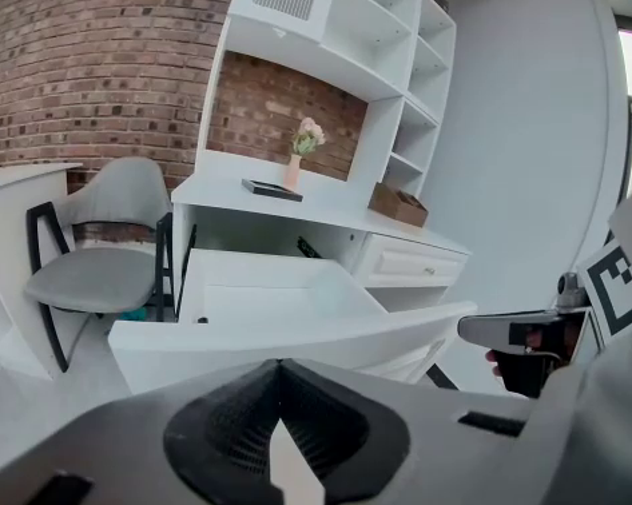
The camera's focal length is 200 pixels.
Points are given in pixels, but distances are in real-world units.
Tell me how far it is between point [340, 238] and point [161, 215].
Estimated: 64.1 centimeters.
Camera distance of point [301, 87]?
Close to 80.8 centimeters.
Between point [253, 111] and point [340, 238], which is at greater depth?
The more distant is point [253, 111].
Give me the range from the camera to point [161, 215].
The depth is 60.6 centimeters.
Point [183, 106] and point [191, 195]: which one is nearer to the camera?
Point [191, 195] is nearer the lens.
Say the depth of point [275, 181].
I'd say 88.0 centimeters.
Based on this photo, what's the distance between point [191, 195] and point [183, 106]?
That's roughly 73.3 centimeters.
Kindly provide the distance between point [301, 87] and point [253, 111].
It's about 26.1 centimeters.
